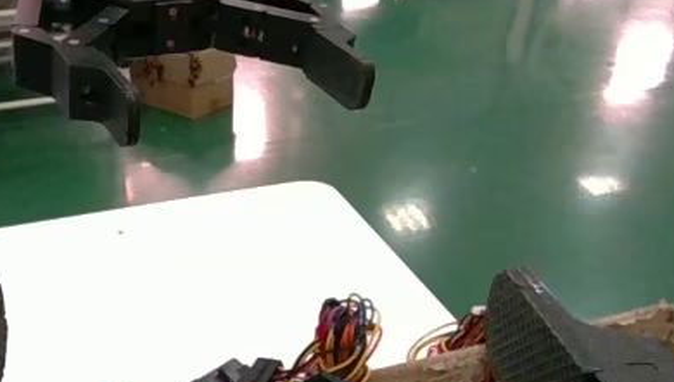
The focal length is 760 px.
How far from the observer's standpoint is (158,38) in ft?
1.21

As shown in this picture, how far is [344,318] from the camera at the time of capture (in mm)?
394

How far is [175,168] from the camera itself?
231.5cm

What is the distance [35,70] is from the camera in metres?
0.36

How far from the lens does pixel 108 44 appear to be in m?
0.35

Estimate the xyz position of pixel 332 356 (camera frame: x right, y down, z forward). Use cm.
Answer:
(-0.4, 8.6, 39.3)

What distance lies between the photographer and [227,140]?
2.50m

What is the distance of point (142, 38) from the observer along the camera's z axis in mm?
366

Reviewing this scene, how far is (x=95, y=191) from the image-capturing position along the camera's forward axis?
7.226 ft

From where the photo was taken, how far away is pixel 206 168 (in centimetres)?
232.3
